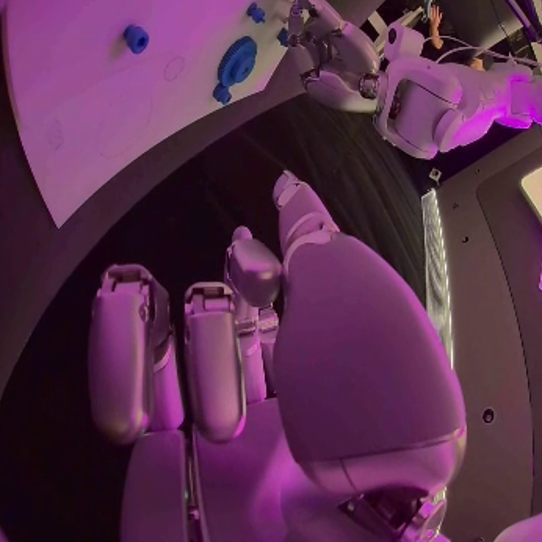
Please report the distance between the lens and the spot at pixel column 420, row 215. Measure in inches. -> approximately 80.8in
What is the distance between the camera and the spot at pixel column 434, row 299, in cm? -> approximately 139.8cm
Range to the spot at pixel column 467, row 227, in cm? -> approximately 144.7cm
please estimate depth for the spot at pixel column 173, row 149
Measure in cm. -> approximately 29.2cm
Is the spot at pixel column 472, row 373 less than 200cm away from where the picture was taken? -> yes
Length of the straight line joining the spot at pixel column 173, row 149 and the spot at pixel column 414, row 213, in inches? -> approximately 93.2in
